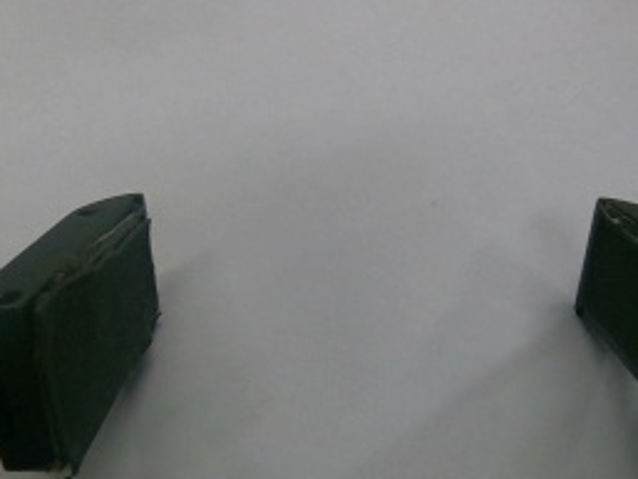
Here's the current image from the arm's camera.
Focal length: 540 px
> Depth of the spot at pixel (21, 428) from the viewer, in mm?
61 millimetres
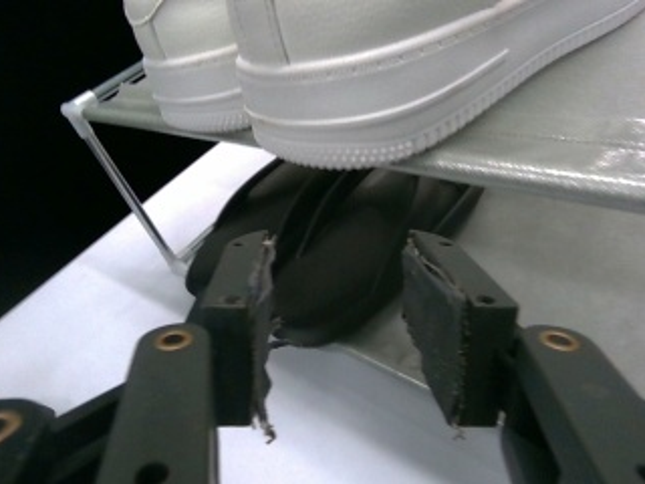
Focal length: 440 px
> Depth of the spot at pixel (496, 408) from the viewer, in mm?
77 millimetres
